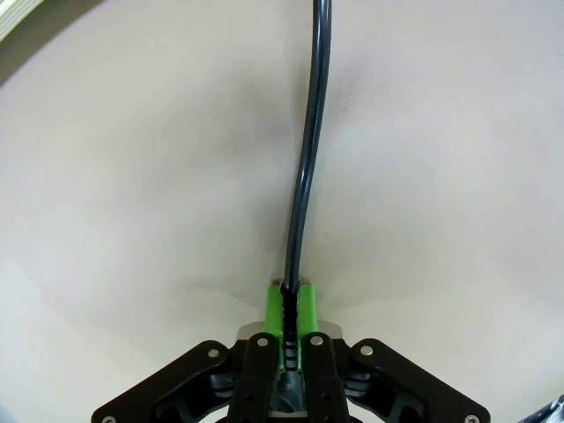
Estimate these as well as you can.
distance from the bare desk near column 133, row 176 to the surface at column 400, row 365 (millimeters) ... 139
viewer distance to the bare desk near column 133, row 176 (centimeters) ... 14.4
